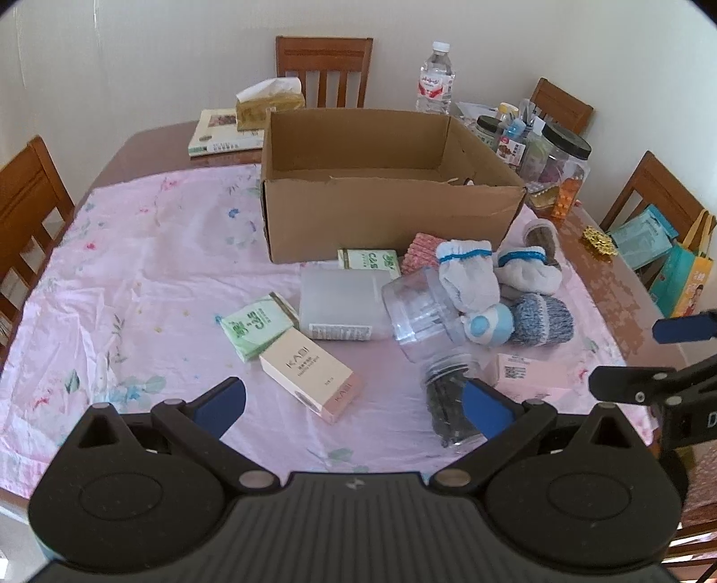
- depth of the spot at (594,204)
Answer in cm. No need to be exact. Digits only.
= 106
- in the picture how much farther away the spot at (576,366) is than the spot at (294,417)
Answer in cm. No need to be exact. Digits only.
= 5
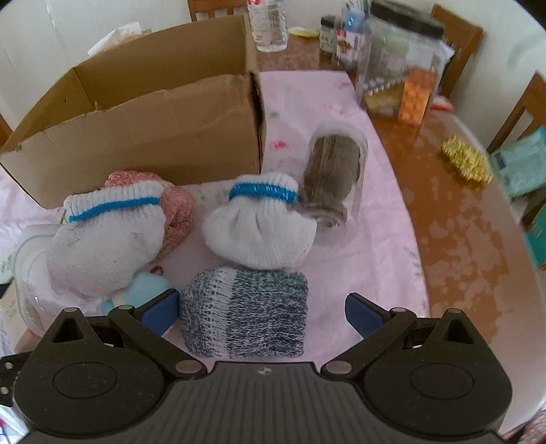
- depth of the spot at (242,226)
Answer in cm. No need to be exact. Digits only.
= 16
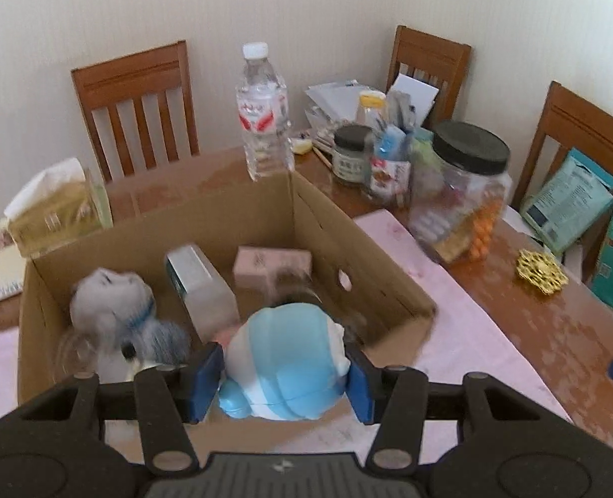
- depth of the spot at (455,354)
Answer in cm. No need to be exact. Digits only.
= 34
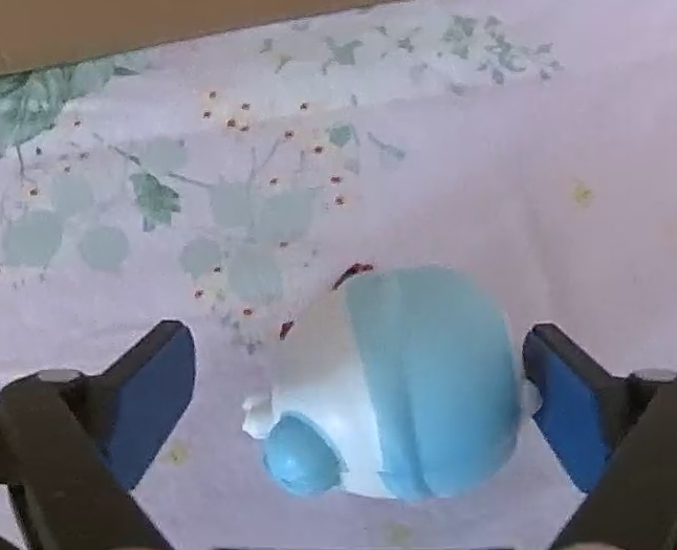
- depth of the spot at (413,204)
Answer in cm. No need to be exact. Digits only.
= 20
